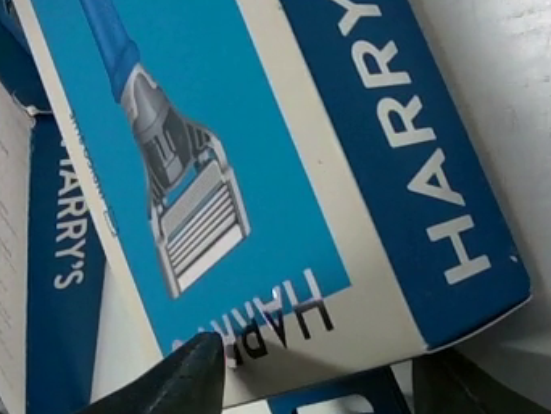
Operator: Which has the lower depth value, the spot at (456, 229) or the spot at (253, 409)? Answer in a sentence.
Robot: The nearer one is the spot at (456, 229).
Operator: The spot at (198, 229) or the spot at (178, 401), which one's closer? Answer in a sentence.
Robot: The spot at (178, 401) is in front.
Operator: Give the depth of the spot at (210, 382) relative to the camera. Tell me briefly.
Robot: Roughly 12.7 cm.
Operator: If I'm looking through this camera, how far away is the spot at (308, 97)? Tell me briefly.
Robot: Around 11.3 cm.
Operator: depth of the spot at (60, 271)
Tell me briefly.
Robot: Approximately 27.1 cm.
